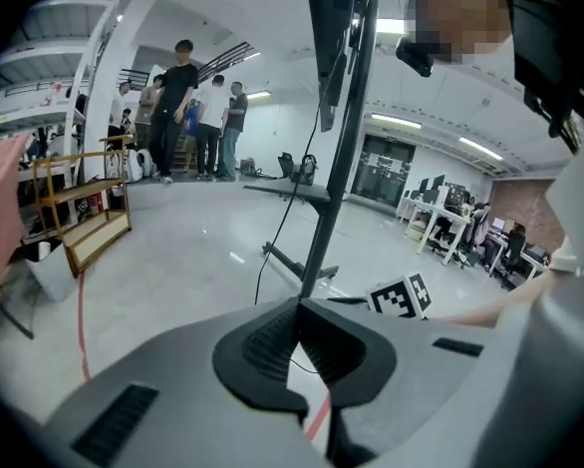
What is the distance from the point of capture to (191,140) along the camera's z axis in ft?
7.95

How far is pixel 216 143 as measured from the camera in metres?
2.01

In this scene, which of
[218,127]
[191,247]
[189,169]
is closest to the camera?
[191,247]

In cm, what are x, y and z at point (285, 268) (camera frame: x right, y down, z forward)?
(-4.8, 25.6, 108.7)

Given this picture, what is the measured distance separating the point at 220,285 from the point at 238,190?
211.2cm

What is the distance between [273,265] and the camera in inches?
43.03

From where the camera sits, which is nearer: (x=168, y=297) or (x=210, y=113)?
(x=168, y=297)

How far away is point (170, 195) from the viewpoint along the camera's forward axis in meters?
1.63

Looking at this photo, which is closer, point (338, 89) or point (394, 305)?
point (394, 305)

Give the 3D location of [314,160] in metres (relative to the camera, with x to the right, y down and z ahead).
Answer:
(0.098, -0.328, 0.617)

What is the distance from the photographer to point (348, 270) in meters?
1.22

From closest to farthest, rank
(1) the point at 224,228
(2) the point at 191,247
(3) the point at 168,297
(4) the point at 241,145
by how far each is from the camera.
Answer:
(3) the point at 168,297 < (2) the point at 191,247 < (1) the point at 224,228 < (4) the point at 241,145

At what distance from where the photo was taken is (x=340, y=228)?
2228mm

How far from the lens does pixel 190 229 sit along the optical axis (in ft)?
4.23

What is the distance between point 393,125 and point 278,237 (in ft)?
15.60

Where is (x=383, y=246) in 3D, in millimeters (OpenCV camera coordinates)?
(1255, 190, 1871)

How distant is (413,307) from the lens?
0.495 feet

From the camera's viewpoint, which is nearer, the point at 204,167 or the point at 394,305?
the point at 394,305

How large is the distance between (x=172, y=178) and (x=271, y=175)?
2678 millimetres

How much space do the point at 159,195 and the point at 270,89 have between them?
4009 millimetres

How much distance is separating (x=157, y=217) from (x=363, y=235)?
104.65 inches

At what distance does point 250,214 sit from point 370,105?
403.0 cm

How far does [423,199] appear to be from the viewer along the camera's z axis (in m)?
2.21
